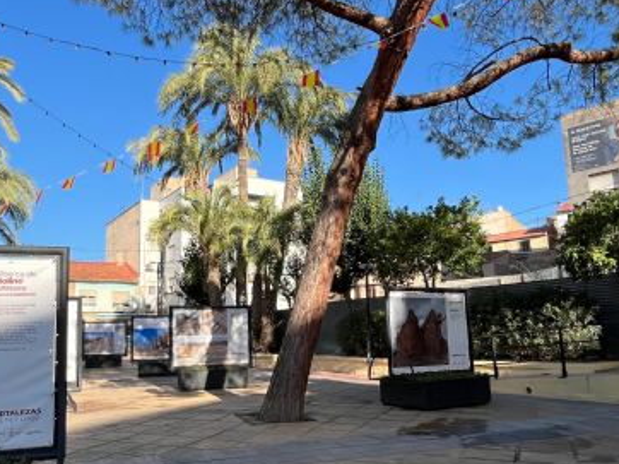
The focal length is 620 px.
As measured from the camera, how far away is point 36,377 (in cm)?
357

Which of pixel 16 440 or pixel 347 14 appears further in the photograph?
pixel 347 14

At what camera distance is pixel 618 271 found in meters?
14.1

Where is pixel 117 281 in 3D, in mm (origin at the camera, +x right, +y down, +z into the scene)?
(-17757, 4604, 55256)

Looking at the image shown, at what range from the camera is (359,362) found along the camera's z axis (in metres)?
16.9

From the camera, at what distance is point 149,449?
637 centimetres

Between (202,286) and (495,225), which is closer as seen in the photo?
(202,286)

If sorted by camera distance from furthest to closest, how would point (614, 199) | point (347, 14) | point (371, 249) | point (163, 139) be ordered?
point (163, 139) → point (371, 249) → point (614, 199) → point (347, 14)

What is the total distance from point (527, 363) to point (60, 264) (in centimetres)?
1284

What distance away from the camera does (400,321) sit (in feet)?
31.8

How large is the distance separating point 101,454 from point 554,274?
79.8 feet

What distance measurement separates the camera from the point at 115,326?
2296 centimetres

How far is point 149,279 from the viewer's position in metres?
56.4

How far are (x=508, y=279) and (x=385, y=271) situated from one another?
1072cm

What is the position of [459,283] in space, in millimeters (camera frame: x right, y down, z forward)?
(6121, 2168, 26164)

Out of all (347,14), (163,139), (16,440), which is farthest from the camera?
(163,139)

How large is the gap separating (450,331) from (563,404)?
77.2 inches

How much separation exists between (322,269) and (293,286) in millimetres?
15818

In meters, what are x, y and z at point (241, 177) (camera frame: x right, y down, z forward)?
(-2.63, -2.07, 23.60)

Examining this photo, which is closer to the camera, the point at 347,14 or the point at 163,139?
the point at 347,14

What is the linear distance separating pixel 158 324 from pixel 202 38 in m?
11.9

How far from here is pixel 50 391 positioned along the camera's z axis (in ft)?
11.7

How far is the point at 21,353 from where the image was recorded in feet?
11.7
